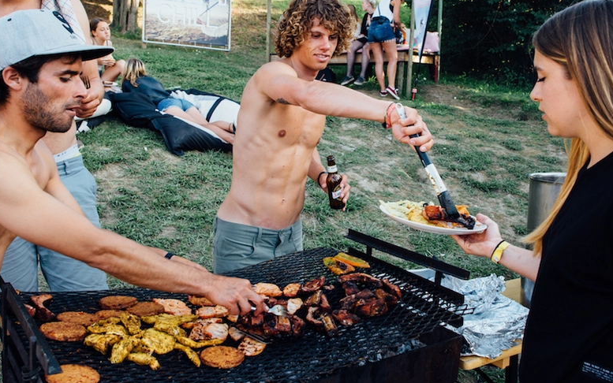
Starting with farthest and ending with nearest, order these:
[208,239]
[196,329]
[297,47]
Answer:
[208,239], [297,47], [196,329]

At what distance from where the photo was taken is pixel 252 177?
3.51m

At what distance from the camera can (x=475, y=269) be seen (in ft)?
19.7

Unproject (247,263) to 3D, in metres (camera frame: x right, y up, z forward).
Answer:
(-0.37, -0.46, 3.52)

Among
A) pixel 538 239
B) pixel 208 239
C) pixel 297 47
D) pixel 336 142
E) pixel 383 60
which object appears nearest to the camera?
pixel 538 239

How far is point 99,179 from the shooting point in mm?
6861

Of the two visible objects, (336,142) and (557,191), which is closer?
(557,191)

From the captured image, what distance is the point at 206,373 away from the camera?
2.29 m

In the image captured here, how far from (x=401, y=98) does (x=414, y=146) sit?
974cm

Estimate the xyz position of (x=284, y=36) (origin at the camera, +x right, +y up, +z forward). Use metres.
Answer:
(-0.14, 1.03, 3.56)

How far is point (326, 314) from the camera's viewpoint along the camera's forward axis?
105 inches

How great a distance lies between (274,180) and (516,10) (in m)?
13.0

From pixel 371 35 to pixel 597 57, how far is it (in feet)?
33.8

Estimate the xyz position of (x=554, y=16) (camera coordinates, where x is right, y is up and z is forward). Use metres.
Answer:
(0.89, 0.63, 1.85)

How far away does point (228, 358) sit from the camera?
2369mm

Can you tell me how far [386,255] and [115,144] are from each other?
164 inches

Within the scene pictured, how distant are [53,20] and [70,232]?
93cm

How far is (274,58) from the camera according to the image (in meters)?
13.5

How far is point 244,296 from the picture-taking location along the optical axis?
2482mm

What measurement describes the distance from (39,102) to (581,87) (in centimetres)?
218

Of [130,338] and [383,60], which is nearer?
[130,338]

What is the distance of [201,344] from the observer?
2.49m
